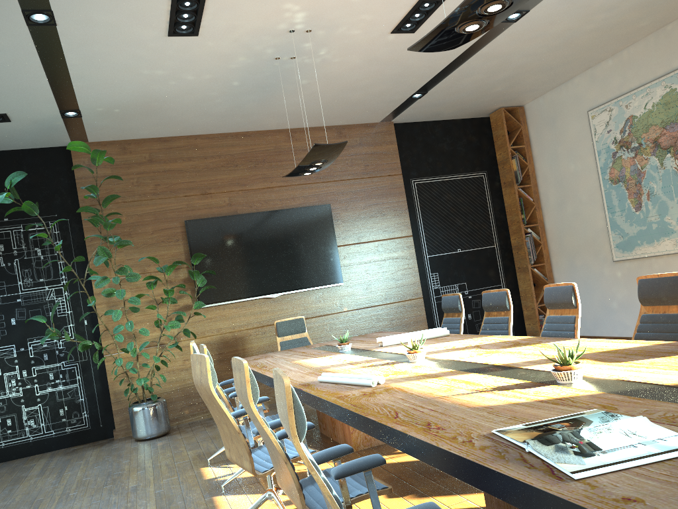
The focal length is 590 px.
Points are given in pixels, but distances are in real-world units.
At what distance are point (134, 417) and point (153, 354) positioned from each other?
3.07ft

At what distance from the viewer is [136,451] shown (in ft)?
20.9

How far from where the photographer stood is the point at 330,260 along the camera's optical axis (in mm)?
8252

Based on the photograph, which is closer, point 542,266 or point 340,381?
point 340,381

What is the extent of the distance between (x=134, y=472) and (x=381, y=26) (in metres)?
4.74

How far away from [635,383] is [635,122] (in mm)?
5940

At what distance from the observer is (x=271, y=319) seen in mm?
7993

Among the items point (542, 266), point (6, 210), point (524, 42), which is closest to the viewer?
point (524, 42)

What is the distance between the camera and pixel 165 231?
25.0ft

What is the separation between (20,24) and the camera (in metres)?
4.40

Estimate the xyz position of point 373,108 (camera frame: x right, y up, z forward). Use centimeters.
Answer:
(47, 235, 797)

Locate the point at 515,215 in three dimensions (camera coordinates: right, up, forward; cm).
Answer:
(272, 101, 903)

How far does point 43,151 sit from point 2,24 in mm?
3191

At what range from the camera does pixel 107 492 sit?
4953mm

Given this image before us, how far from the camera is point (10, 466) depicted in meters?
6.62

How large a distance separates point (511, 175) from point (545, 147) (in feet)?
2.07

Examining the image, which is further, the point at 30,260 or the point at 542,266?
the point at 542,266

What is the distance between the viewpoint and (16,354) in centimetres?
706

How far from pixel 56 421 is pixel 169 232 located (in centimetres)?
269

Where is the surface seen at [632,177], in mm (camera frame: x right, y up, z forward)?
(3706, 1316, 7403)

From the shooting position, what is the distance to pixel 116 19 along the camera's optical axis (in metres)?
4.55

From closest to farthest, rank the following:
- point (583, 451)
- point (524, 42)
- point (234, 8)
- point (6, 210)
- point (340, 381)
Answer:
point (583, 451) → point (340, 381) → point (234, 8) → point (524, 42) → point (6, 210)

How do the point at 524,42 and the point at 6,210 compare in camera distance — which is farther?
the point at 6,210
